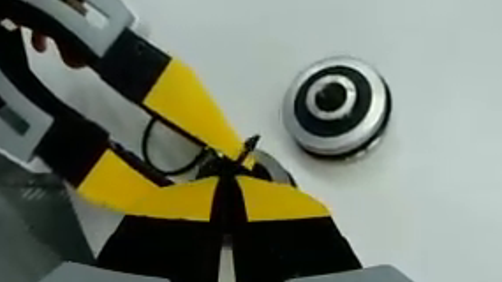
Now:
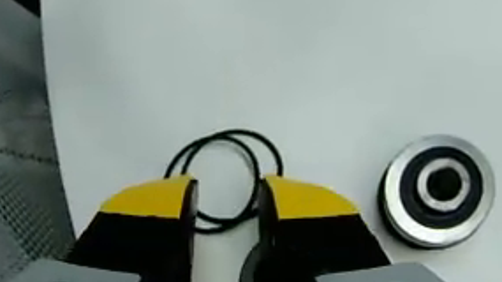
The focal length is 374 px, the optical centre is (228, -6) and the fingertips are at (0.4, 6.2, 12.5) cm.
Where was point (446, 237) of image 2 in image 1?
[346, 142]
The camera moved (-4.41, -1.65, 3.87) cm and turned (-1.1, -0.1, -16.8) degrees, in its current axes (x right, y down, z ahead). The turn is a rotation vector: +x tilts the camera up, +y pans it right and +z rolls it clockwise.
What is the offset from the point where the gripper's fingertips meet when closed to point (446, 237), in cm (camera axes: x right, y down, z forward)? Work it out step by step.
Same point in image 1: (346, 142)
Lens distortion: too large to triangulate
Estimated depth ≈ 8.5 cm
Right of the camera ≈ 6.9 cm
Down from the camera ≈ 7.7 cm
From the fingertips = (right, down, depth) − fingertips = (6.9, 7.7, 8.5) − (0.4, 6.2, 12.5) = (6.5, 1.5, -4.0) cm
Between the fingers? no
